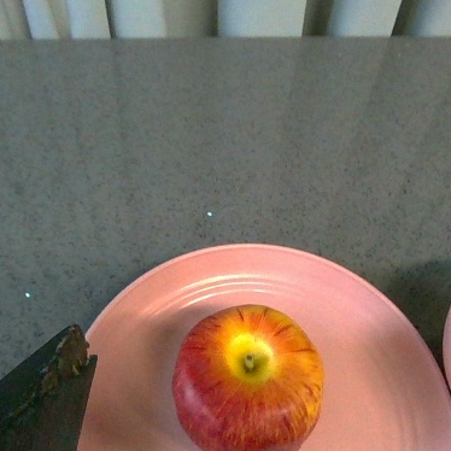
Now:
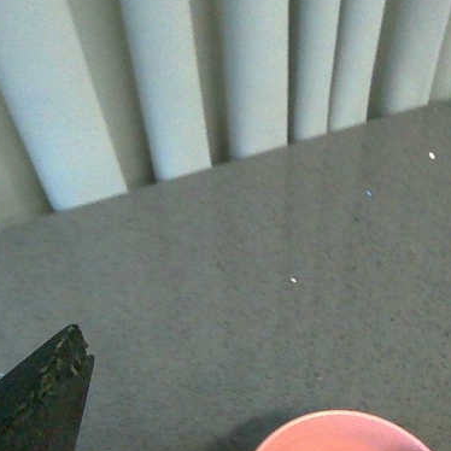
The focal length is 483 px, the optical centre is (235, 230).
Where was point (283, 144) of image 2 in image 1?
out of view
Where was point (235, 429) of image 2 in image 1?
[417, 269]
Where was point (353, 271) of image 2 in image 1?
out of view
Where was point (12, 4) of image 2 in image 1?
out of view
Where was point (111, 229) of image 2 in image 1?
[285, 72]
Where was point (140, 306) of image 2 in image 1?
[317, 144]
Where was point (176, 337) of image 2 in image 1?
[355, 178]
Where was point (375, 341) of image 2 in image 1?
out of view
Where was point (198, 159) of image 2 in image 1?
[381, 29]
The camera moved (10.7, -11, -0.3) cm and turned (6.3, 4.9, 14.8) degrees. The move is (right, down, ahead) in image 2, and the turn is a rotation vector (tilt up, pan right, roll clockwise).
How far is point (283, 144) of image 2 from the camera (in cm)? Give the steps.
Same point in image 1: out of view, so can't triangulate
Estimated depth ≈ 62.0 cm
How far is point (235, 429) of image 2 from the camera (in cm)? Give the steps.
Same point in image 1: (417, 269)
Lens distortion: small
Corrected for the turn = (417, 269) rotated by (-6.3, -4.9, -14.8) degrees = (384, 279)
Parallax in y = 279 − 429 = -150 px
Pixels from centre = 279 − 230 = 49 px
Depth = (focal length × move down − pixels from centre × move ahead) ÷ parallax = (483 × (-11) − 49 × (-0.3)) ÷ (-150) = (-5313 − (-14.7)) ÷ (-150) = -5298.3 ÷ (-150) = 35.3 cm
